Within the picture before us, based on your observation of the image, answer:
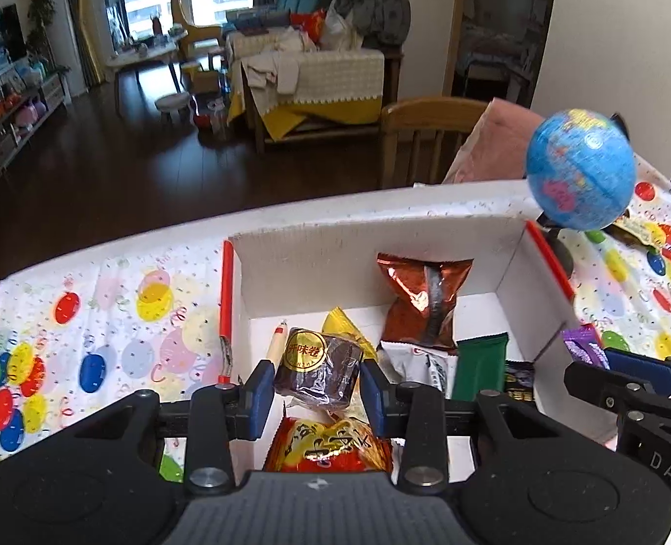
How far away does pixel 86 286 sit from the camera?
383 mm

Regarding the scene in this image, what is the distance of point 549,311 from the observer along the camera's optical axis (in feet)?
0.96

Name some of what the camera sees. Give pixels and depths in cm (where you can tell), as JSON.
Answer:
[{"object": "black stand", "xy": [558, 255]}, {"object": "gold label", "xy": [306, 350], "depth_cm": 14.8}, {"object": "wooden chair", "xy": [428, 115], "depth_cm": 73.9}]

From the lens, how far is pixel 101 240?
5.090 ft

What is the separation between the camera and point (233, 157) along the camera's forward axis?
2040mm

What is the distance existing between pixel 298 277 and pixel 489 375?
19.4cm

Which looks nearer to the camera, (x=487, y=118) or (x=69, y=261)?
(x=69, y=261)

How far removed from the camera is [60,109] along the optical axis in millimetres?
2970

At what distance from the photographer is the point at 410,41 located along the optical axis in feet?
5.60

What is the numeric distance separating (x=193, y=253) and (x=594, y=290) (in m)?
0.52

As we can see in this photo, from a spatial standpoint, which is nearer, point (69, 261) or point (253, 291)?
point (253, 291)

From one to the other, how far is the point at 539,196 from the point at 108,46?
196.36 inches

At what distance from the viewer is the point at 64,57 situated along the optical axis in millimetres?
2779

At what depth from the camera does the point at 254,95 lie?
1634 mm

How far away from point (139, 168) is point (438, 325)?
7.377ft

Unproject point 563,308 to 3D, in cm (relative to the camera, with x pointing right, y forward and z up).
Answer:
(19.7, 27.1, -2.9)

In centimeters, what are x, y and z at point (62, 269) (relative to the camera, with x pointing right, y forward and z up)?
(-37.3, 40.2, 0.7)
